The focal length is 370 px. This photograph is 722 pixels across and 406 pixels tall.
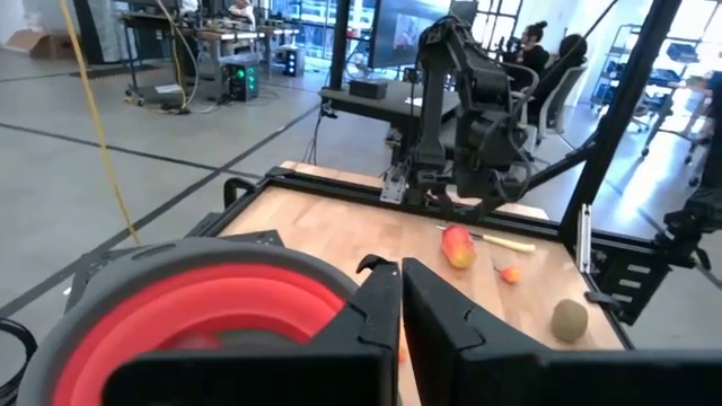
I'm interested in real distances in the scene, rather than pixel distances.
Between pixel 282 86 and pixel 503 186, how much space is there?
5874 mm

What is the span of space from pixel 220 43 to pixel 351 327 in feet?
17.88

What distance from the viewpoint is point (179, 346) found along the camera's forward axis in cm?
26.3

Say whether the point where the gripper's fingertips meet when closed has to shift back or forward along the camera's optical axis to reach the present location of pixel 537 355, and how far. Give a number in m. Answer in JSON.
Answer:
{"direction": "back", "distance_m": 0.073}

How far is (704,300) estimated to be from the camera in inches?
88.56

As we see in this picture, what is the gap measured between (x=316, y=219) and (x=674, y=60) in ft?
18.91

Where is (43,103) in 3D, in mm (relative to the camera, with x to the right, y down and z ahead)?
(-3424, -1105, 3859)

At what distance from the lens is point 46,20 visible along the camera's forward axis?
499.4 cm

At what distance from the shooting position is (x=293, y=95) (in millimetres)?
5618

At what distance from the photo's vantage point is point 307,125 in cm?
440.3

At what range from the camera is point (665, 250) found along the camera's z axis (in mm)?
827

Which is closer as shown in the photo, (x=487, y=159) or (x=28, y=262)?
(x=487, y=159)

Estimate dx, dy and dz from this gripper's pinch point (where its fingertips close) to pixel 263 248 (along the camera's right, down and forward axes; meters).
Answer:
(-0.097, 0.018, 0.208)

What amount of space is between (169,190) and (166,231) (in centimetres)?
57.3

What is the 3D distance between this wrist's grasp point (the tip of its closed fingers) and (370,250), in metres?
0.62

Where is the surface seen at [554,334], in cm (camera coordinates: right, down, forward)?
(30.4, 20.4, 57.9)

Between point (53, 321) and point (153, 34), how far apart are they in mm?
4482

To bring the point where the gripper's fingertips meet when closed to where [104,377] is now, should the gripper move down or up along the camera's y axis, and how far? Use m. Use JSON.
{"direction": "down", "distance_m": 0.091}

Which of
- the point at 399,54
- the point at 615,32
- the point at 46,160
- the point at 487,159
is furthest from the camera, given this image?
the point at 615,32

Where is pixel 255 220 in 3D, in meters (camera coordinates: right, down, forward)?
(-0.229, 0.030, 0.773)

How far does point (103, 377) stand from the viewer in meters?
0.23

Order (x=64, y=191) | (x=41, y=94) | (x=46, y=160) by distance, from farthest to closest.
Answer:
(x=41, y=94)
(x=46, y=160)
(x=64, y=191)

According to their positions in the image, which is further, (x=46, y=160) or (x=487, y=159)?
(x=46, y=160)

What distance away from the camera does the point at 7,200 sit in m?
2.22

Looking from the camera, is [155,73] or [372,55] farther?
[155,73]

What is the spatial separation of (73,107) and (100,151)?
4.597 ft

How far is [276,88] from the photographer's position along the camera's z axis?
5.87 metres
